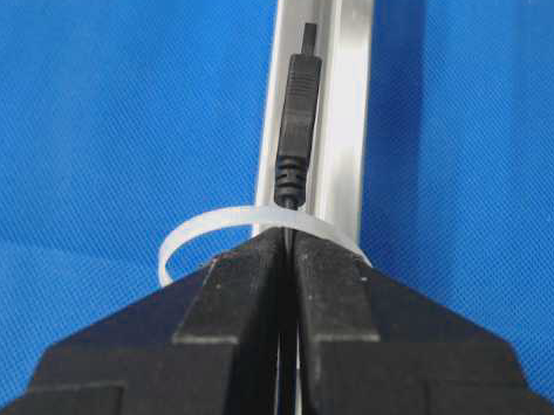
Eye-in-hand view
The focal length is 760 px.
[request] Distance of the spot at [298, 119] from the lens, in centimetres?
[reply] 16.5
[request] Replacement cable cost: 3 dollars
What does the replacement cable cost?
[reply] 3 dollars.
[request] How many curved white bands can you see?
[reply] I can see one curved white band.
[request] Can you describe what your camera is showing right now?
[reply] A slim black part with a narrow tip lies along a pale, channel-like strip on a blue fabric-like surface. A thin white band curves across the middle, and dark gripper fingers reach in from the bottom of the view.
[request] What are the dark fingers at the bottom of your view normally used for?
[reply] Gripping and holding objects.
